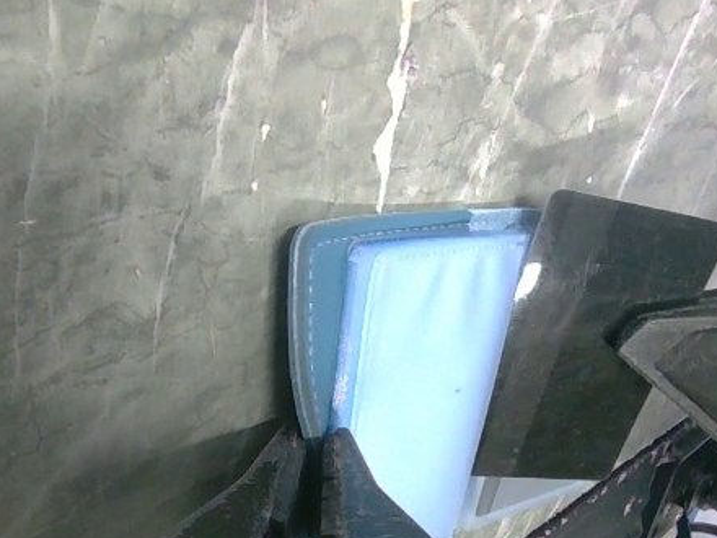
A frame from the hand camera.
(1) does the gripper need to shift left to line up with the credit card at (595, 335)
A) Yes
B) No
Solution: B) No
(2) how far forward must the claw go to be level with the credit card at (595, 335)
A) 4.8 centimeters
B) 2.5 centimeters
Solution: A) 4.8 centimeters
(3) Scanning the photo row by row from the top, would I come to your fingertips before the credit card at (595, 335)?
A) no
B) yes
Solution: A) no
